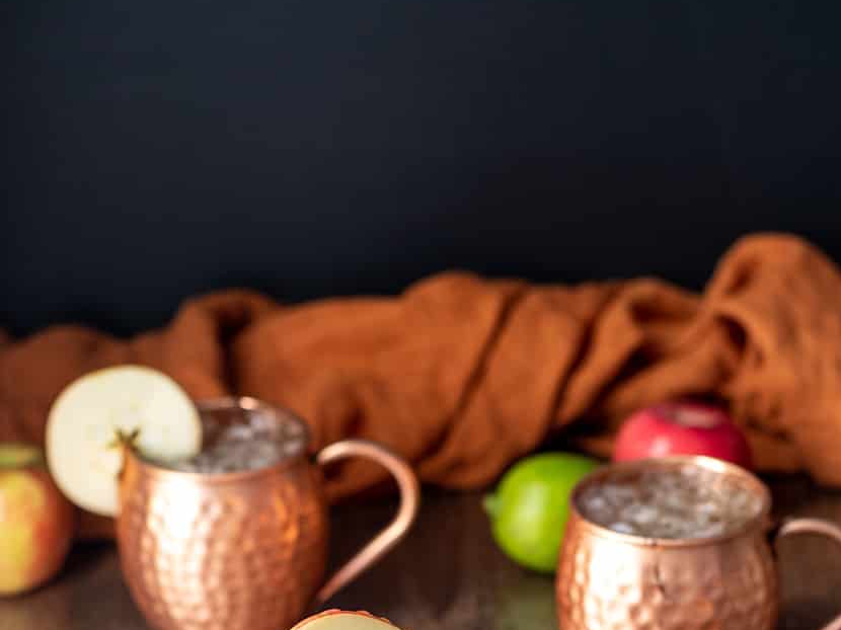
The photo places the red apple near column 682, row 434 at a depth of 4 ft.
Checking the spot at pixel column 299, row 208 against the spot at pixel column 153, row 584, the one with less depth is the spot at pixel column 153, row 584.
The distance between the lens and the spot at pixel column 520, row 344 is 4 ft.
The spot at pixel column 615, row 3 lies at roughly 4 ft from the camera.
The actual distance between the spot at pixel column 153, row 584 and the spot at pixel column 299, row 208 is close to 1 ft.
